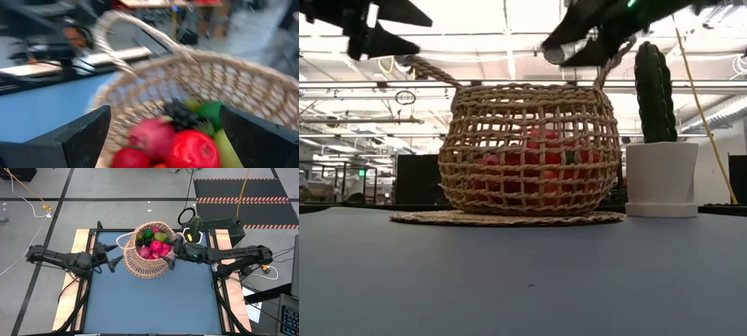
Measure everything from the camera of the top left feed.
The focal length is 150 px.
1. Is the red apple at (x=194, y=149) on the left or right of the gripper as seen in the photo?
right
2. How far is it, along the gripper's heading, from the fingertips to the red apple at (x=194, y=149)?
approx. 6.3 cm
